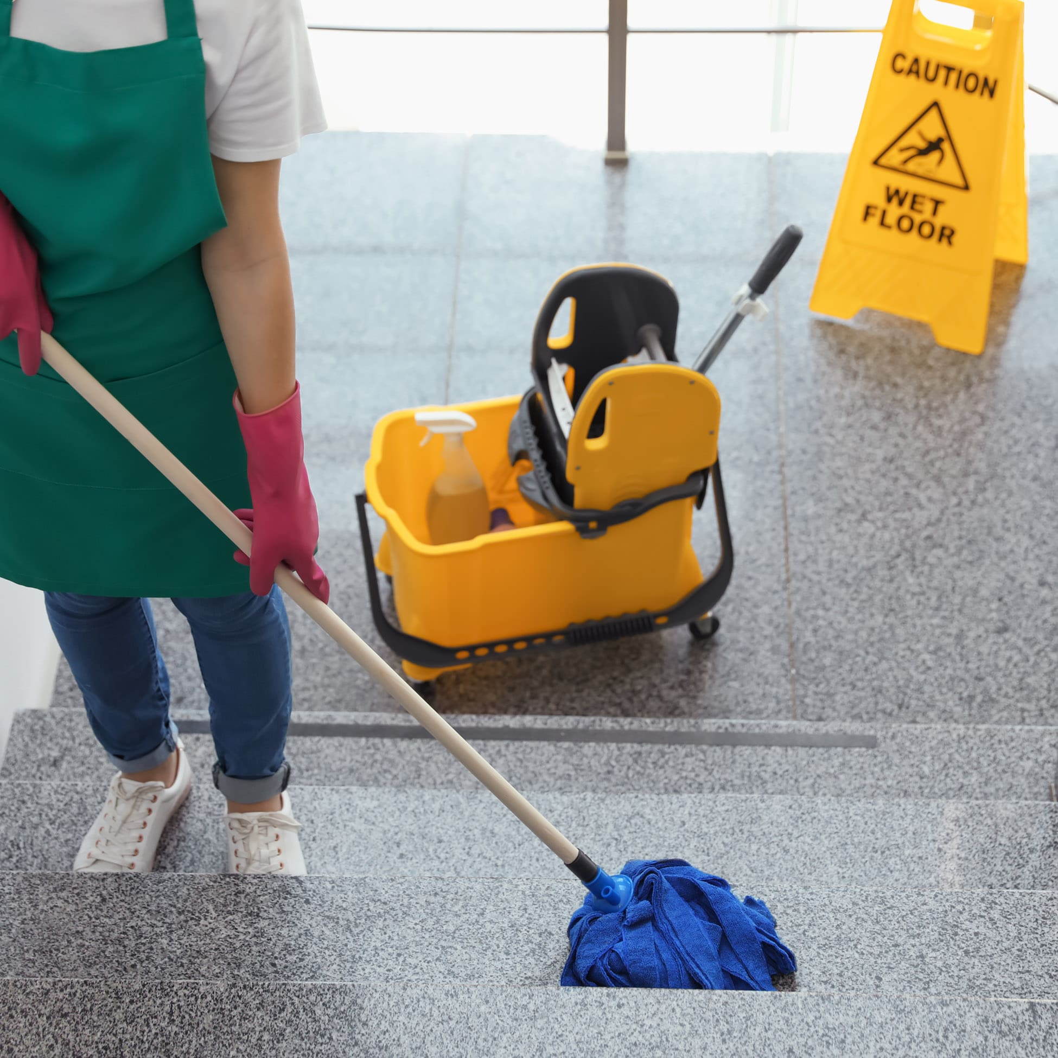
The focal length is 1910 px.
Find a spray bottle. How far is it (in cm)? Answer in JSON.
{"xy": [454, 482], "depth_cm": 320.7}
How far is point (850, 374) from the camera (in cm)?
389.6
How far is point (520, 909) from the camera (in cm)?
252.2
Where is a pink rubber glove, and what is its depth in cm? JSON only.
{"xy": [278, 497], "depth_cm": 230.6}
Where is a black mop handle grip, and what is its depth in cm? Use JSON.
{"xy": [776, 259], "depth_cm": 298.3}
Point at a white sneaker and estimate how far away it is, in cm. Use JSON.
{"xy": [132, 822], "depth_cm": 267.7}
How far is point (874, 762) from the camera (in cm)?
299.7
